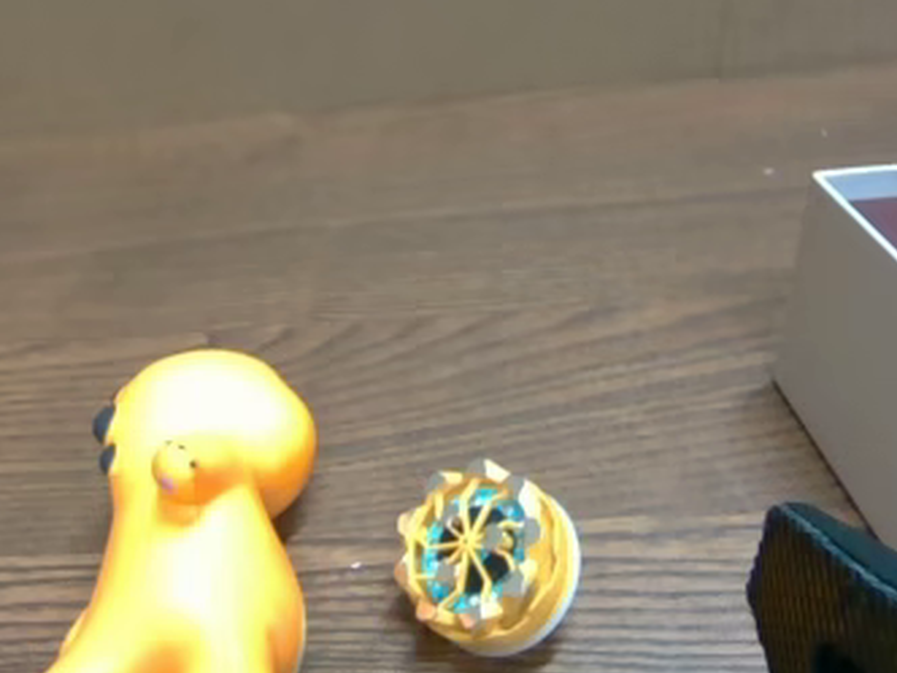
Q: Which should a helper touch first if told to work through the objects from right to left in this photo, the orange dinosaur toy at (187,633) or the small round gold toy at (487,568)?
A: the small round gold toy
Q: If a robot told to pick up whichever of the orange dinosaur toy at (187,633) or the small round gold toy at (487,568) is on the right grabbed the wrong one, which did it grab?
A: the orange dinosaur toy
